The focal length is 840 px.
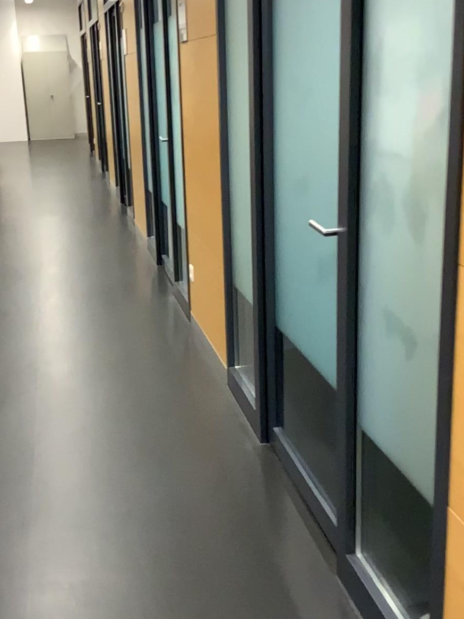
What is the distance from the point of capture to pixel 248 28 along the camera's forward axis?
2930mm

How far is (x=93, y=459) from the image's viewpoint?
10.6ft

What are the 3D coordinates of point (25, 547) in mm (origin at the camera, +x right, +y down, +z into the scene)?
(-650, 748, 2638)

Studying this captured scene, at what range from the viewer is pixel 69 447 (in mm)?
3329

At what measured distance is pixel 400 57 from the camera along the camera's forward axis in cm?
187

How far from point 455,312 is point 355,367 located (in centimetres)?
69

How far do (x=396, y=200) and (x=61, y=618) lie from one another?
142 centimetres

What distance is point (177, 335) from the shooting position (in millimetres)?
4661

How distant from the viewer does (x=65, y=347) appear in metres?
4.47

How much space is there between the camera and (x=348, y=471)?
2947 mm

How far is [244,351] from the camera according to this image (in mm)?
3461

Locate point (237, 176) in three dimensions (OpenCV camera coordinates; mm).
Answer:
(17, -502, 3183)

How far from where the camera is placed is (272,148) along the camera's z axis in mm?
3122

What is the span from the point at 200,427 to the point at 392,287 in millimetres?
1664

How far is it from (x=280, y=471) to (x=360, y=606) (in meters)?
0.91

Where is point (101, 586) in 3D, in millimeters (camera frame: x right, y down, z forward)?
(-379, 804, 2442)
